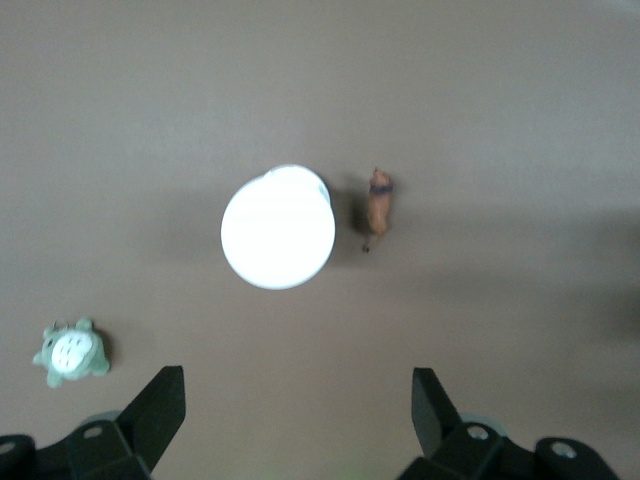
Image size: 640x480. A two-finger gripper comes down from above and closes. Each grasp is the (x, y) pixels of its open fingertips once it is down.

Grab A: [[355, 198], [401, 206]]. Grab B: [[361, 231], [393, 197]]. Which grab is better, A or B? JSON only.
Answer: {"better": "A", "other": "slips"}

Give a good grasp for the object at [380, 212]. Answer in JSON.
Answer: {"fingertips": [[361, 202], [396, 202]]}

